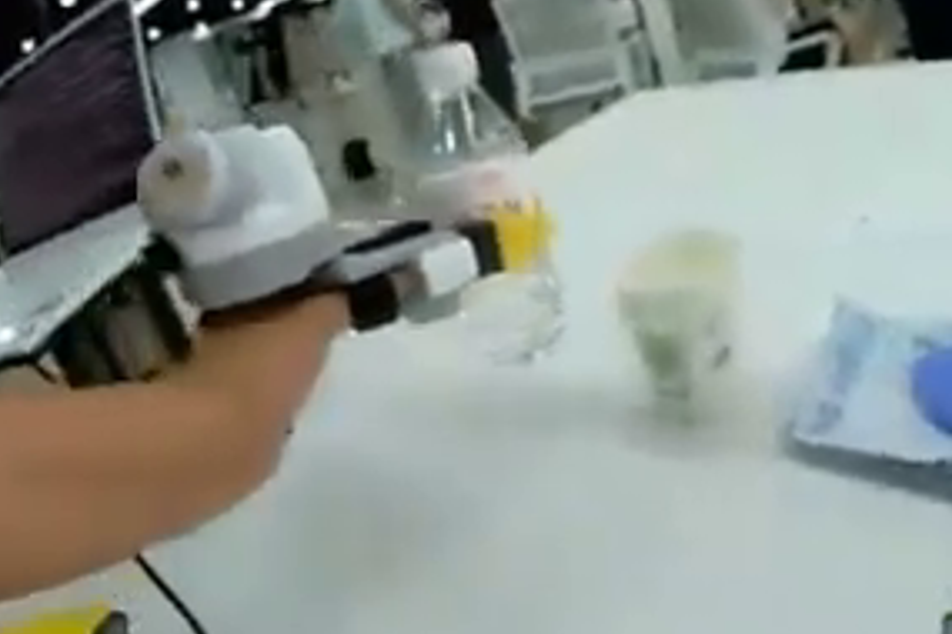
(1) If the box drawn around the monitor at (68, 128) is expanded until it covers the paper cup at (679, 291) too, which vertical edge of the box stays where it was, the left or right one?
Solution: Left
(2) Using clock directions with 12 straight ahead, is the monitor at (68, 128) nearer 3 o'clock or 9 o'clock for someone in front of the camera facing it?
Solution: 3 o'clock
(3) Say the paper cup at (679, 291) is blown leftward. Does it drift toward the middle or the edge of the image?
Solution: The middle
